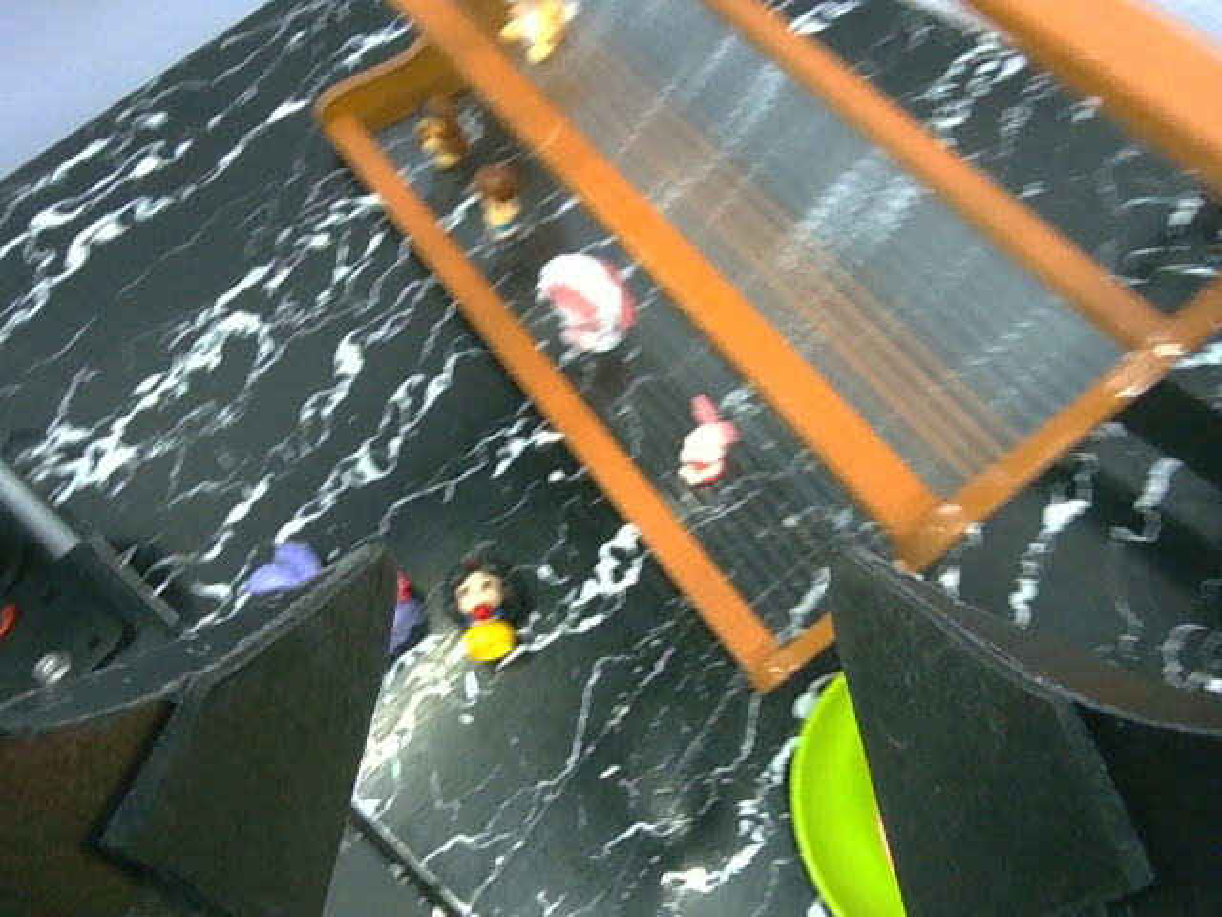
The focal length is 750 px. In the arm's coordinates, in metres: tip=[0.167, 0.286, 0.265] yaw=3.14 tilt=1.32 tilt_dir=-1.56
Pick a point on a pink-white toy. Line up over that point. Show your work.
Pink-white toy: pixel (707, 447)
Spot straight below the gripper: (645, 723)
Gap right in the picture ≈ 0.036 m
Gap up in the picture ≈ 0.127 m
Picture right, in the arm's axes = (cos(yaw), sin(yaw)) = (cos(3.14), sin(3.14)) = (-1.000, 0.002)
Picture up, in the arm's axes = (-sin(yaw), cos(yaw)) = (-0.002, -1.000)
Move = gap right * picture right + gap up * picture up = 0.036 * (-1.000, 0.002) + 0.127 * (-0.002, -1.000) = (-0.036, -0.127) m
New position = tip + move = (0.167, 0.286) + (-0.036, -0.127) = (0.131, 0.159) m
Distance to move = sqrt((-0.036)^2 + (-0.127)^2) = 0.132 m
Lined up before the move (within 0.02 m)? 0.132 >= 0.02, so no
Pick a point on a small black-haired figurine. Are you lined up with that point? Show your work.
Small black-haired figurine: pixel (485, 600)
Spot straight below the gripper: (645, 723)
Gap right in the picture ≈ -0.078 m
Gap up in the picture ≈ 0.057 m
Picture right, in the arm's axes = (cos(yaw), sin(yaw)) = (cos(3.14), sin(3.14)) = (-1.000, 0.002)
Picture up, in the arm's axes = (-sin(yaw), cos(yaw)) = (-0.002, -1.000)
Move = gap right * picture right + gap up * picture up = -0.078 * (-1.000, 0.002) + 0.057 * (-0.002, -1.000) = (0.078, -0.057) m
New position = tip + move = (0.167, 0.286) + (0.078, -0.057) = (0.245, 0.229) m
Distance to move = sqrt(0.078^2 + (-0.057)^2) = 0.097 m
Lined up (within 0.02 m)? 0.097 >= 0.02, so no
